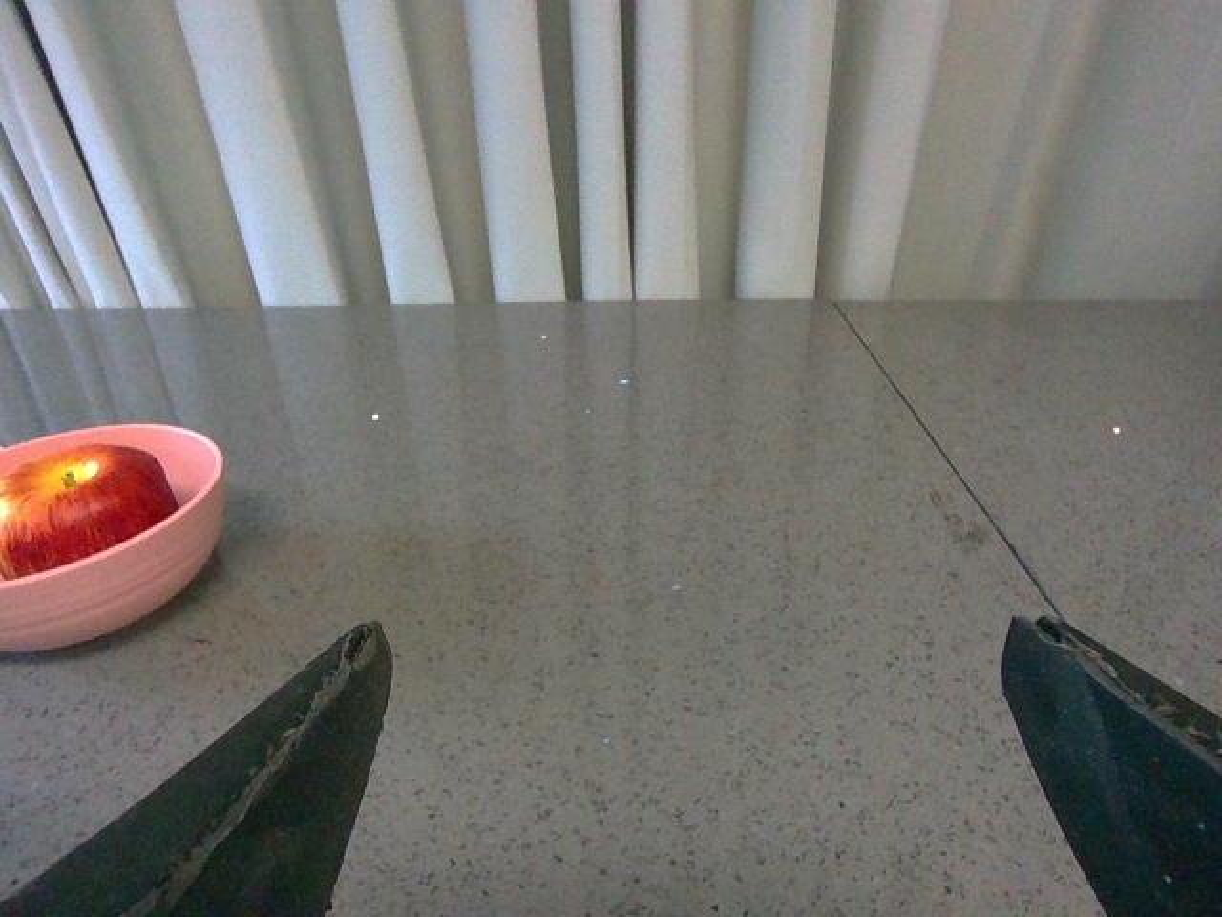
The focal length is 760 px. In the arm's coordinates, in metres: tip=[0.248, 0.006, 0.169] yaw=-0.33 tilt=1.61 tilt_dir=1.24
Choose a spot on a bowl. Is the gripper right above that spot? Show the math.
Bowl: at (96, 575)
Spot straight below the gripper: below the image
Offset right in the image ≈ -0.208 m
Offset up in the image ≈ 0.158 m
Image right, in the arm's axes = (cos(yaw), sin(yaw)) = (cos(-0.33), sin(-0.33)) = (0.946, -0.324)
Image up, in the arm's axes = (-sin(yaw), cos(yaw)) = (0.324, 0.946)
Move = offset right × image right + offset up × image up = -0.208 × (0.946, -0.324) + 0.158 × (0.324, 0.946) = (-0.146, 0.217) m
Target = tip + move = (0.248, 0.006) + (-0.146, 0.217) = (0.102, 0.223) m
Distance to move = √((-0.146)² + 0.217²) = 0.262 m
Lined up (within 0.02 m)? 0.262 ≥ 0.02, so no
